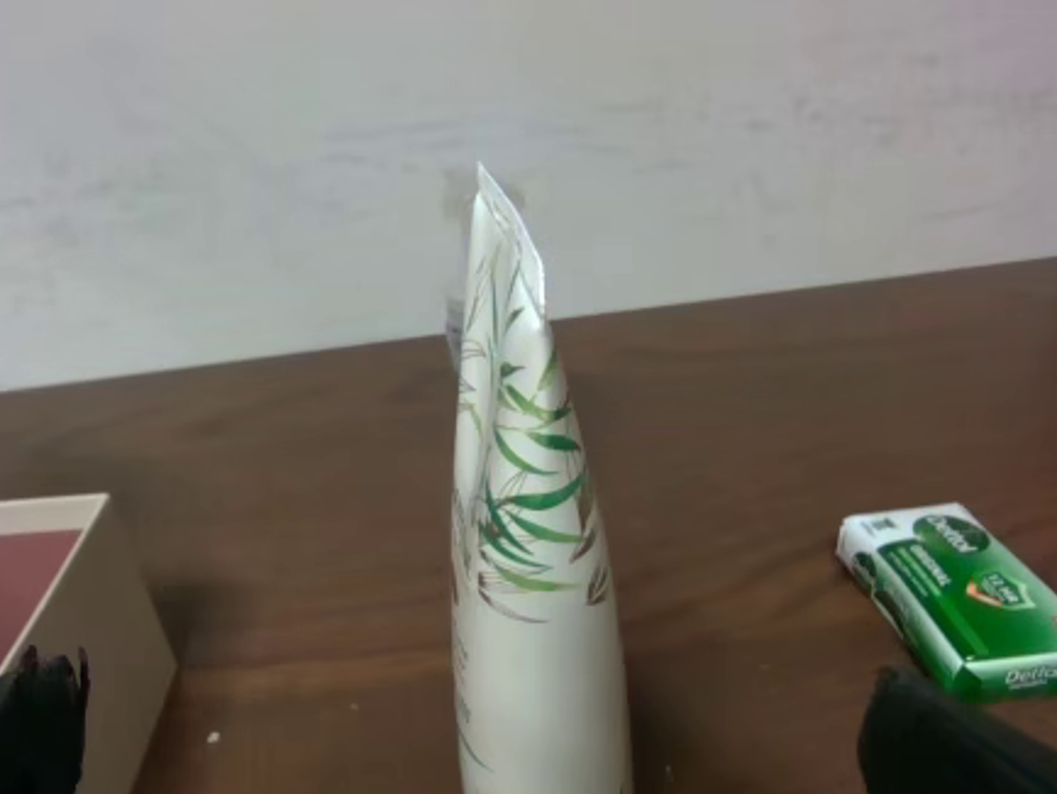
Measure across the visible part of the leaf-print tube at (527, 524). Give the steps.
Actual size ~ 3.2 cm
Opposite edges: (453, 529), (599, 520)
Size in pixels = sqrt((599 - 453)**2 + (529 - 520)**2) = 146 px
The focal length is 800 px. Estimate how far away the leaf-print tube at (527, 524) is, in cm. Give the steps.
Depth = focal length * actual size / size in pixels = 800 * 3.2 / 146 = 17.5 cm
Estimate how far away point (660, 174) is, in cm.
55.6
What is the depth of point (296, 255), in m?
0.56
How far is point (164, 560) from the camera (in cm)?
40.4
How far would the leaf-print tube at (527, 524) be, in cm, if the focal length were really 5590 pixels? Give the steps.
Depth = focal length * actual size / size in pixels = 5590 * 3.2 / 146 = 122.5 cm
